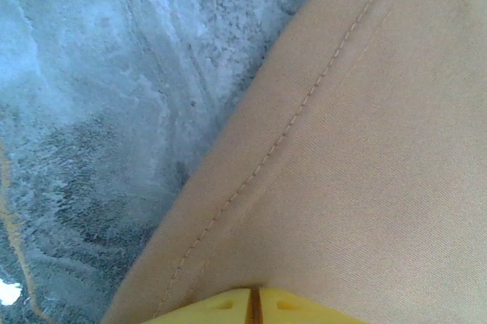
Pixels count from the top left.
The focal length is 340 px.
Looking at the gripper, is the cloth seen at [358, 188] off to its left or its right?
right
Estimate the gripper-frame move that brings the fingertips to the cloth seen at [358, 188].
right by 2.8 cm, then up by 3.0 cm, then forward by 1.3 cm
